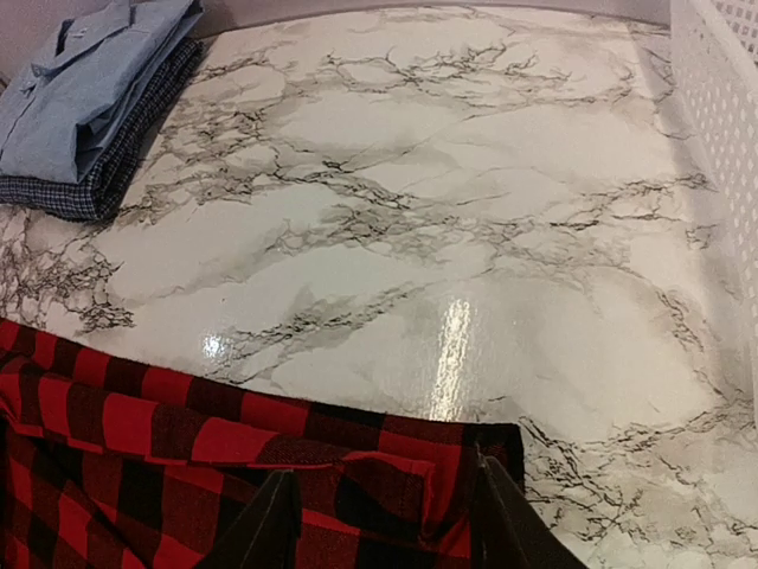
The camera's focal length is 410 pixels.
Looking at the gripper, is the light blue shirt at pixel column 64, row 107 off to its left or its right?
left
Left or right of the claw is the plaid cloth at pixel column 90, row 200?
left
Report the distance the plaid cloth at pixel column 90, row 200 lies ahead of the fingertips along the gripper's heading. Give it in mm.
213
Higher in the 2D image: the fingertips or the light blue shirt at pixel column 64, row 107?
The light blue shirt at pixel column 64, row 107.
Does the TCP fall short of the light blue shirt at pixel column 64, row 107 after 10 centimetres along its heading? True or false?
True.
